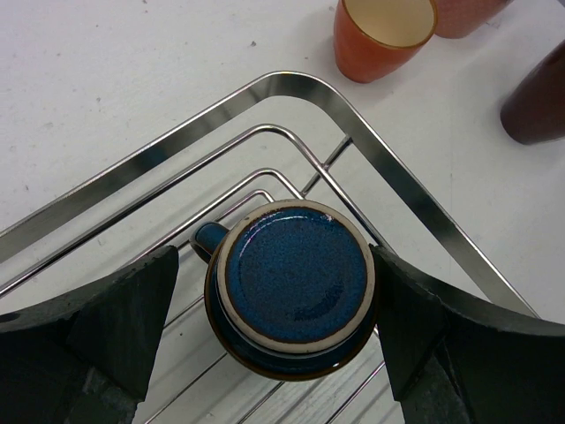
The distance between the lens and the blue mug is 0.105 m.
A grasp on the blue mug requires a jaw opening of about 0.056 m.
